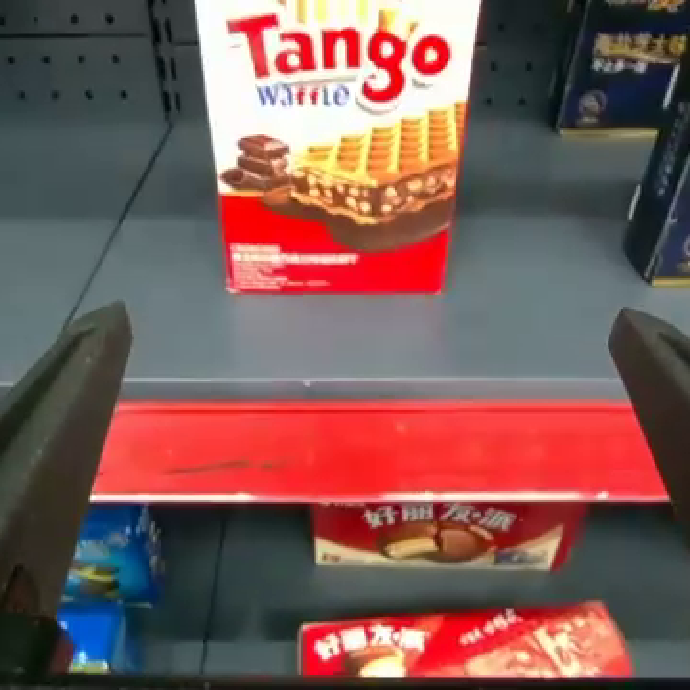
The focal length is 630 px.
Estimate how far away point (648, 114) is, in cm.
41.8
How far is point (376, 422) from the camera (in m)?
0.231
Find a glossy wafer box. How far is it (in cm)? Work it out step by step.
Location: (338, 142)
Edge pixels: (213, 147), (462, 147)
Span in the image = 462 - 213 = 249 px
True span ≈ 9.5 cm
Distance = focal length × true span / span in the image = 630 × 9.5 / 249 = 24.0 cm
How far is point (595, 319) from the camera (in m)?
0.265
